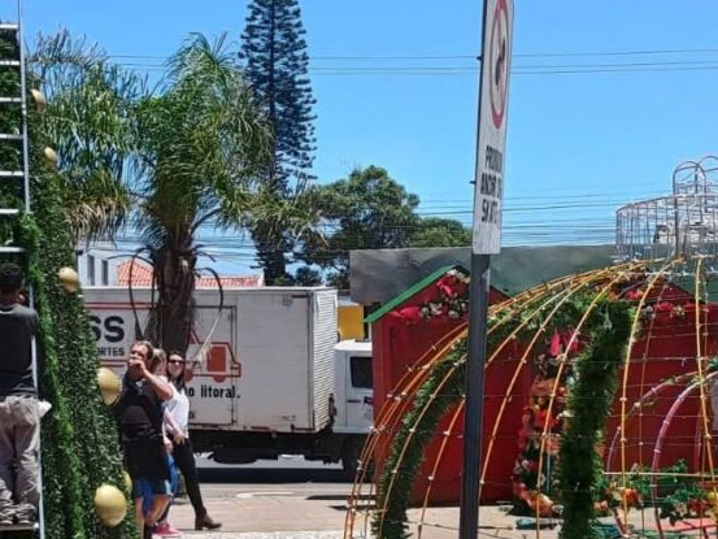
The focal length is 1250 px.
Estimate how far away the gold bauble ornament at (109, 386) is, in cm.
729.7
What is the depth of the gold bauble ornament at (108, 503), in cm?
700.0
